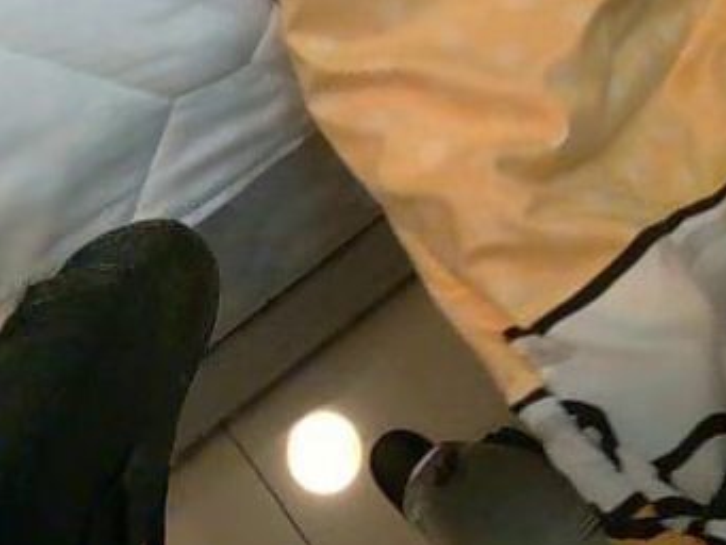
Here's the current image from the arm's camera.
So how far away from us is the hanging blanket seen at <578, 75> in this picture? Round it. Reply in plain English.

Roughly 0.30 meters from the viewpoint.

So how far away from us is point <239, 184> in this picture? Round it. Reply in plain English.

Roughly 0.38 meters from the viewpoint.

So how far away from us is point <177, 209> in this picture? Round it. Reply in plain English.

Roughly 0.38 meters from the viewpoint.

So how far away from us is point <239, 30> in this picture? Round it. Reply in plain English.

Roughly 0.34 meters from the viewpoint.

So how far away from us is point <384, 54> in this picture? Round it. Reply in plain English.

Roughly 0.32 meters from the viewpoint.

So how far away from us is point <169, 318> in this picture? Round it. Reply in plain English.

Roughly 0.09 meters from the viewpoint.

